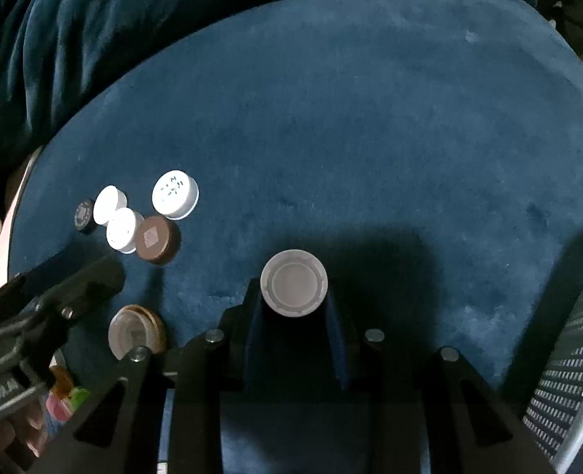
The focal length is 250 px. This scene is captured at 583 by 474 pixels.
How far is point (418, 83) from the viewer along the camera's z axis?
0.482 ft

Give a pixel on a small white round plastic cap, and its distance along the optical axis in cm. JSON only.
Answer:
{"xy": [293, 283], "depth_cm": 11.5}

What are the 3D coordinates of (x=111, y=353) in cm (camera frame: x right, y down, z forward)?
(-13.0, 8.6, 13.4)

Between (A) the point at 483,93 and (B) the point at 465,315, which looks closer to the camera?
(B) the point at 465,315

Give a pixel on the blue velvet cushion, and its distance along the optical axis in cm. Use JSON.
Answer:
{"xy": [336, 131], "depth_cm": 14.7}

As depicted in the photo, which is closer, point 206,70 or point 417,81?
point 417,81

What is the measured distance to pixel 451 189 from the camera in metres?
0.124

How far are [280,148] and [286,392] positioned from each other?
0.457 ft

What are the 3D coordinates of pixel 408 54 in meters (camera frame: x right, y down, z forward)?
(0.100, -0.154, 0.157)

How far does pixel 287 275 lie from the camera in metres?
0.116

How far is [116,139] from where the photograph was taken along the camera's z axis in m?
0.190

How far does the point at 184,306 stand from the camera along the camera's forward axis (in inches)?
5.26

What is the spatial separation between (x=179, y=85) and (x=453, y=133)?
0.234 meters

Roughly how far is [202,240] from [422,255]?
0.123m

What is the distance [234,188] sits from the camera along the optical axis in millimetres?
148

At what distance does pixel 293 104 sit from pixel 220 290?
130mm

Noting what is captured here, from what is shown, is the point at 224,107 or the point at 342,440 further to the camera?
the point at 224,107

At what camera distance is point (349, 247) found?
4.99 inches

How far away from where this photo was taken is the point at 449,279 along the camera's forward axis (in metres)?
0.112
